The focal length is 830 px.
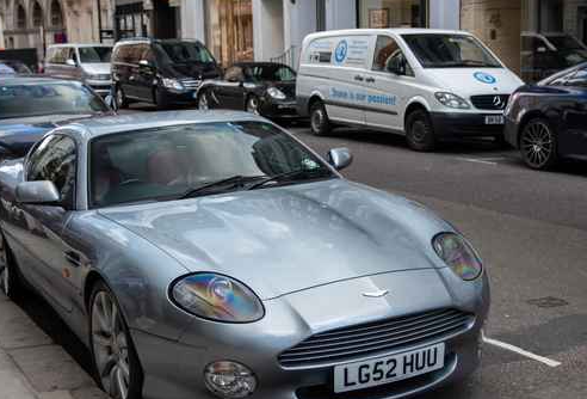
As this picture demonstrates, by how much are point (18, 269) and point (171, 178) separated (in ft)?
5.52

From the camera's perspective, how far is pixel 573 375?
4164 millimetres

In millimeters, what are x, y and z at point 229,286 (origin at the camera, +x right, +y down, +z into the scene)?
(-268, 364, 3477)

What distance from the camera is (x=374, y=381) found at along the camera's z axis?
11.2 feet

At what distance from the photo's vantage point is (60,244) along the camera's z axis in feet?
14.9

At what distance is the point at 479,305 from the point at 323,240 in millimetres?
773

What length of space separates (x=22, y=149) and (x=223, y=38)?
2755cm

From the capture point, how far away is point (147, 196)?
459cm

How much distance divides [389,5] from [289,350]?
23.7 m

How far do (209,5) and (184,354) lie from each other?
34024mm

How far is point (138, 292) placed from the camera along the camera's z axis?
361 cm

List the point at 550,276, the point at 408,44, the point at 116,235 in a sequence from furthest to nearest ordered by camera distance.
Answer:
the point at 408,44, the point at 550,276, the point at 116,235

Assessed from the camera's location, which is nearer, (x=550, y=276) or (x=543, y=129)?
(x=550, y=276)

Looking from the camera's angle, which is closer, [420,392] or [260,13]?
[420,392]

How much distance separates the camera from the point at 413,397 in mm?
3726

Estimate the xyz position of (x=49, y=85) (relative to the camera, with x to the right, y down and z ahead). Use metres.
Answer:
(-2.89, -1.35, 9.87)

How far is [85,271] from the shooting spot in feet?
13.5

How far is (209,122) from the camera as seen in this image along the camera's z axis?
5.16m

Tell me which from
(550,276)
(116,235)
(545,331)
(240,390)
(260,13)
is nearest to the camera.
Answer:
(240,390)

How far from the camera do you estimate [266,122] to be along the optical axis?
5.46 meters

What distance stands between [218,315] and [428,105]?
10.4 metres

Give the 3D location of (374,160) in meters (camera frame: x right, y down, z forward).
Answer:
(1.25, -0.60, 12.81)

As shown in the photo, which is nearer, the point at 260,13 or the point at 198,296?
the point at 198,296
